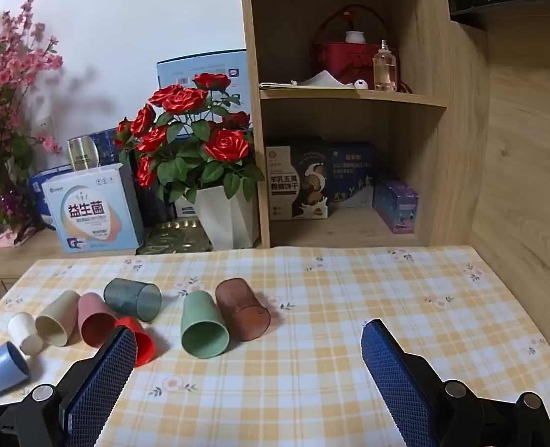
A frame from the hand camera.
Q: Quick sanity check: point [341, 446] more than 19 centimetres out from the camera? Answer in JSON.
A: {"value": true}
